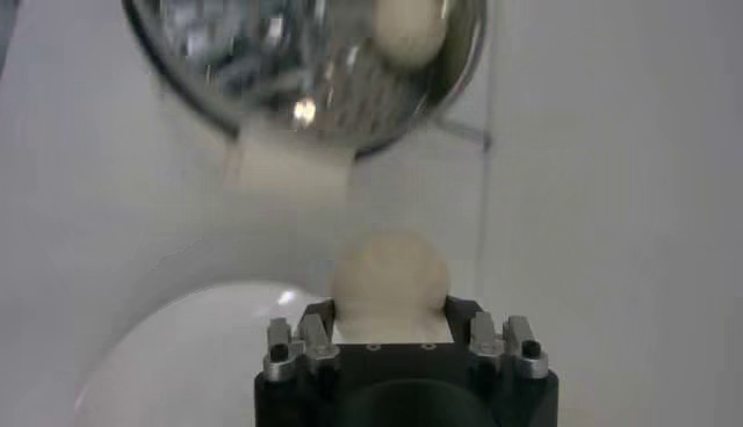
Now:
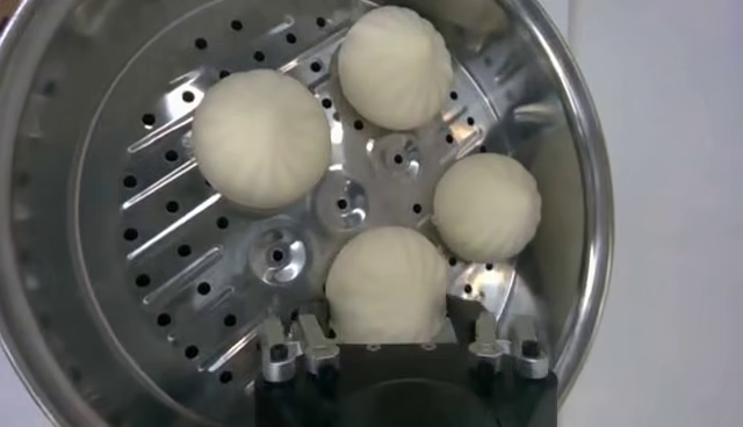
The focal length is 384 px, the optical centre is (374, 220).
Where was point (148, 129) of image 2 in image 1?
out of view
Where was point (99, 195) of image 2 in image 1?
out of view
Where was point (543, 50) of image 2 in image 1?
out of view
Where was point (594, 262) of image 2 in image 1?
[475, 38]
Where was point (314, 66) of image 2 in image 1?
out of view
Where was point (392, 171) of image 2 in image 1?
out of view
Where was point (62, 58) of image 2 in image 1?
out of view
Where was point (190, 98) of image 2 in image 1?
out of view
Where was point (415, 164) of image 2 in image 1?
out of view
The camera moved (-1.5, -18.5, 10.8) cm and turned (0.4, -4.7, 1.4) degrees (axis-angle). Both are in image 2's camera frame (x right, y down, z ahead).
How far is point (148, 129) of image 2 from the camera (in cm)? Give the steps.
In image 1: out of view, so can't triangulate
Depth by eye ≈ 21.0 cm
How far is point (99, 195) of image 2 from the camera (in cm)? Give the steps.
In image 1: out of view, so can't triangulate
Depth by eye ≈ 19.5 cm
